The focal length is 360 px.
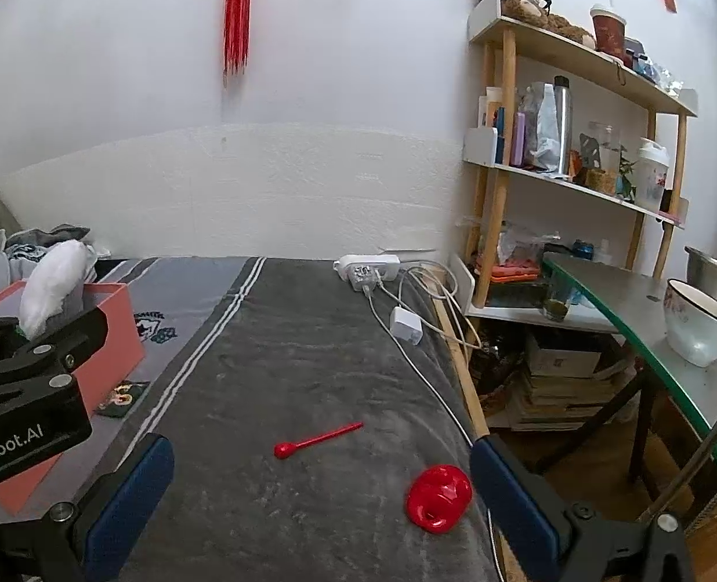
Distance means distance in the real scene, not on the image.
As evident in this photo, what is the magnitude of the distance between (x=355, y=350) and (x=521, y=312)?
1.377ft

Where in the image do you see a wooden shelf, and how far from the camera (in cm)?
(579, 119), 64.9 cm

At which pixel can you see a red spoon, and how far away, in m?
(318, 441), 0.354 m

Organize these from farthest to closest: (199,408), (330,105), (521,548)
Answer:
(330,105) > (199,408) > (521,548)

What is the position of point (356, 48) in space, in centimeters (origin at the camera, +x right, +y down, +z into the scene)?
(1.1, -53.9, 65.3)

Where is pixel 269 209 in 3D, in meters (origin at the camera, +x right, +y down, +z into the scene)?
(-0.207, -0.197, 0.810)

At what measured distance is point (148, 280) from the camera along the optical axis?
26.93 inches

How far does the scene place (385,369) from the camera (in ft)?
1.575

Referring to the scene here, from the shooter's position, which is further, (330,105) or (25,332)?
(330,105)

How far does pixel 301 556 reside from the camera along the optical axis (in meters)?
0.236

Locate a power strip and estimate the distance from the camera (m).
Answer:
(370, 270), 0.699 m

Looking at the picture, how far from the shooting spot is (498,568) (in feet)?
0.736

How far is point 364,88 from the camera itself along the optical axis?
2.283 ft

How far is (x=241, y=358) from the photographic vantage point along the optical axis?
0.474m

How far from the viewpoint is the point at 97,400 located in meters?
0.346

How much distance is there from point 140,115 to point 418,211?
0.731 m

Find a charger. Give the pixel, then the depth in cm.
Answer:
(408, 325), 56.2 cm

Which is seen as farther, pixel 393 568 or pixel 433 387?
pixel 433 387

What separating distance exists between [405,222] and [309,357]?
1.522ft

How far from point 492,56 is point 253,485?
2.904 ft

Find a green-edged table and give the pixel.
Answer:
(672, 339)

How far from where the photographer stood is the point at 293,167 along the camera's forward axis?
77.1 cm
